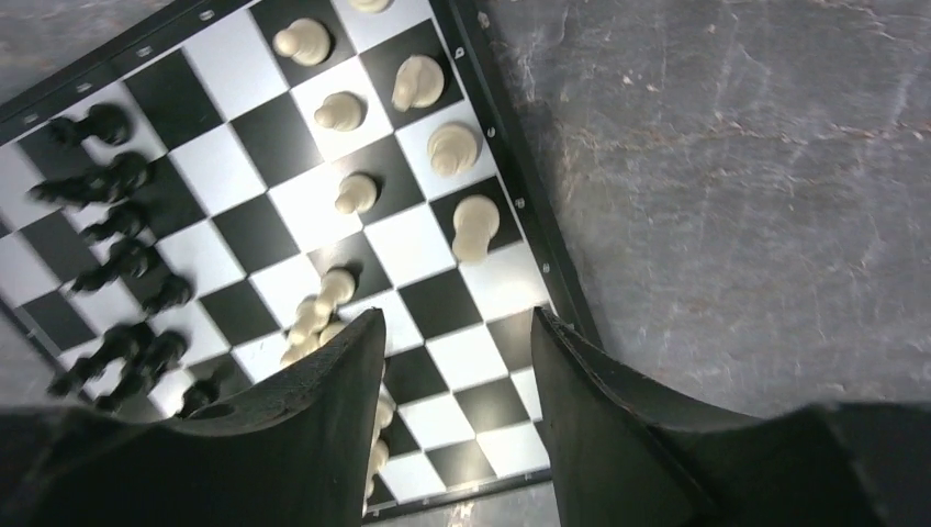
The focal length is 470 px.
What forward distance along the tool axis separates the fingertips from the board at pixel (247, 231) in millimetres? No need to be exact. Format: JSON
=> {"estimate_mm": 67}
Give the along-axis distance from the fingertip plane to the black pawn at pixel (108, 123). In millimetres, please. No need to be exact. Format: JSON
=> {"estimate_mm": 88}
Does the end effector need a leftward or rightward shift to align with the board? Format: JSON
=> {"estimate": "left"}
